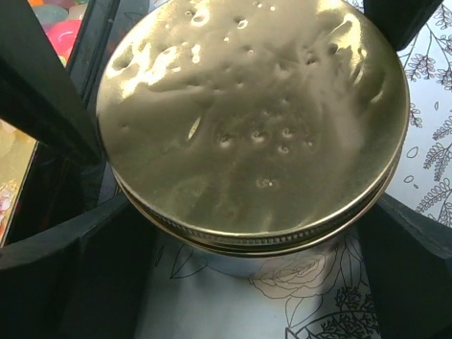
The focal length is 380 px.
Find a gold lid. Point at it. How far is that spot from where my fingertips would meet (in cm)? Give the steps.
Where the fingertips would meet: at (257, 189), depth ≈ 14.9 cm
Gold lid: at (252, 109), depth ≈ 9.4 cm
Ahead = object depth - fingertip depth = 9.4 - 14.9 = -5.5 cm
Right of the fingertips ≈ -0.1 cm
Down from the fingertips ≈ -2.7 cm
Total distance = sqrt(ahead^2 + right^2 + down^2) = sqrt((-5.5)^2 + (-0.1)^2 + (-2.7)^2) = 6.1 cm
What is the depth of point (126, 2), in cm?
15.2
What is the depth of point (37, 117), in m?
0.067
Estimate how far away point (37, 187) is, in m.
0.101
